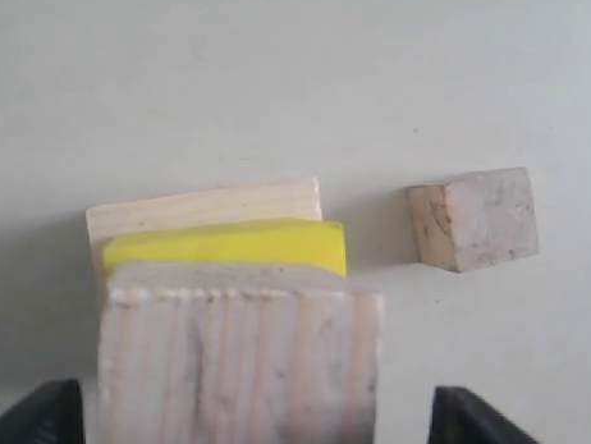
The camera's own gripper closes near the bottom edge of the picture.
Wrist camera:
| the large block near (184, 415) camera depth | 0.11 m. |
| the smallest cube near (473, 220) side relative to gripper (left/right) | Right. |
| fingertips to the smallest cube near (473, 220) along approach axis | 0.16 m. |
